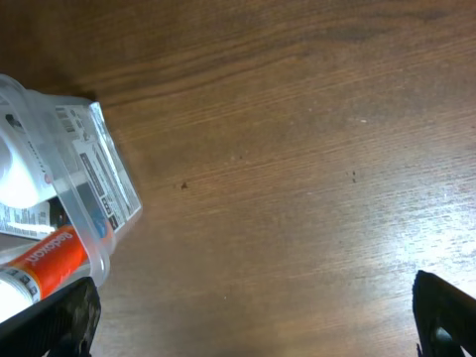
**Tell me the sideways distance I'd have to cover to line up with the dark bottle. Give it in centimetres. Round it.**
left: 17

**Tell me the distance from the viewpoint to the dark bottle. Give it in centimetres. Round it. Just the number.**
25

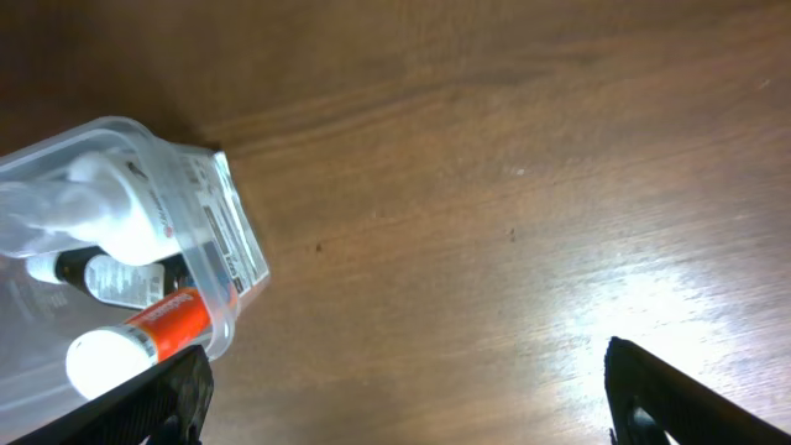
**Tell me the sideways distance I'd have to cover to line up with the dark bottle. Give it in centimetres. Round it.**
left: 18

**Tell me the distance from the viewpoint to the dark bottle. Give it in centimetres. Round it. Just the number.**
27

